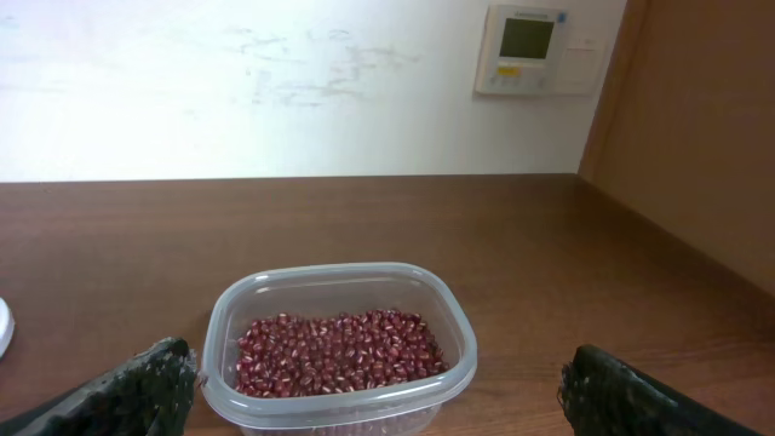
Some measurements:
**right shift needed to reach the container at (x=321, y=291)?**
No

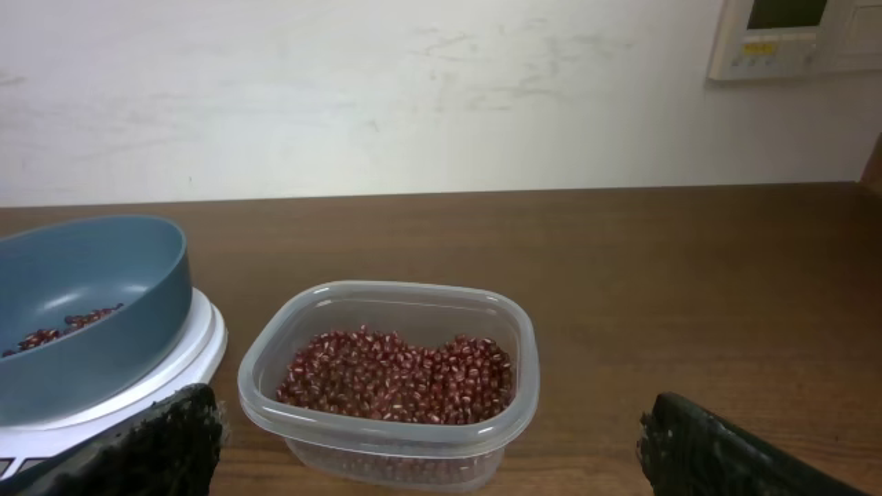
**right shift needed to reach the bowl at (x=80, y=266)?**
No

